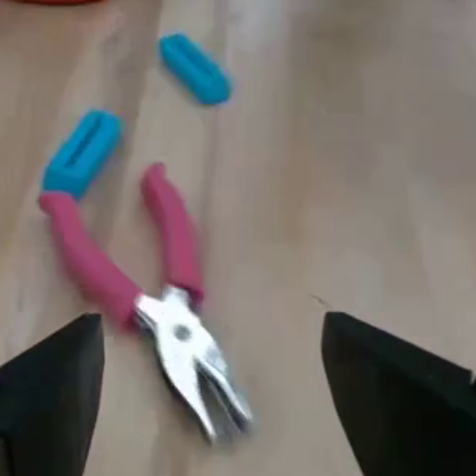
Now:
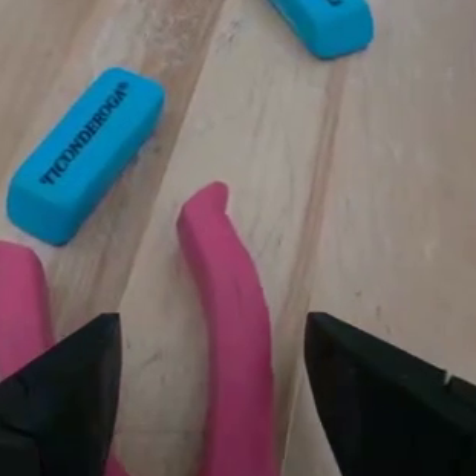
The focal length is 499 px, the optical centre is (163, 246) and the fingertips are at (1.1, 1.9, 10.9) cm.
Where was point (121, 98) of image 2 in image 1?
[100, 125]
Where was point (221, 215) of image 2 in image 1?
[164, 172]
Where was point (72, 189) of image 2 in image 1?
[83, 169]
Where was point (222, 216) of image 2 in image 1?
[165, 173]
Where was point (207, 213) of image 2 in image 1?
[155, 176]
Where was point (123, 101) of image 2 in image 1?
[101, 126]
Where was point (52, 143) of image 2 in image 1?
[66, 148]
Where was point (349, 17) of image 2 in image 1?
[217, 83]
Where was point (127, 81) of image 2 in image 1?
[100, 116]
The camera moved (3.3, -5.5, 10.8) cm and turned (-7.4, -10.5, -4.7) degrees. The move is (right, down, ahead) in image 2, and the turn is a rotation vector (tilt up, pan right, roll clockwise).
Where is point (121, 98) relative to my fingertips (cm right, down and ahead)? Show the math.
Same point in image 1: (100, 125)
Lens distortion: small
Without the rotation = (100, 125) rotated by (7.4, 10.5, 4.7) degrees = (204, 54)
Parallax in x = 204 - 121 = 83 px
Pixels from centre = 204 - 163 = 41 px
Depth = (focal length × move right - pixels from centre × move ahead) / parallax = (499 × 3.3 - 41 × 10.8) / 83 = (1646.7 - 442.8) / 83 = 1203.9 / 83 = 14.5 cm
Right of the camera = (x - centre x) × depth / focal length = (121 - 163) × 14.5 / 499 = -1.2 cm
Down from the camera = (y - centre y) × depth / focal length = (98 - 246) × 14.5 / 499 = -4.3 cm
From the fingertips = (right, down, depth) - fingertips = (-1.2, -4.3, 14.5) - (1.1, 1.9, 10.9) = (-2.3, -6.2, 3.6) cm
If I closed now, would that point be between the fingertips? no
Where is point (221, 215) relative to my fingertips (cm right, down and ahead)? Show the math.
Same point in image 1: (164, 172)
Lens distortion: small
Without the rotation = (164, 172) rotated by (7.4, 10.5, 4.7) degrees = (267, 107)
Parallax in y = 107 - 215 = -108 px
Pixels from centre = 107 - 246 = -139 px
Depth = (focal length × move down - pixels from centre × move ahead) / parallax = (499 × (-5.5) - (-139) × 10.8) / (-108) = (-2744.5 - (-1501.2)) / (-108) = -1243.3 / (-108) = 11.5 cm
Right of the camera = (x - centre x) × depth / focal length = (221 - 163) × 11.5 / 499 = 1.3 cm
Down from the camera = (y - centre y) × depth / focal length = (215 - 246) × 11.5 / 499 = -0.7 cm
From the fingertips = (right, down, depth) - fingertips = (1.3, -0.7, 11.5) - (1.1, 1.9, 10.9) = (0.2, -2.6, 0.6) cm
If I closed now, would that point be between the fingertips? no
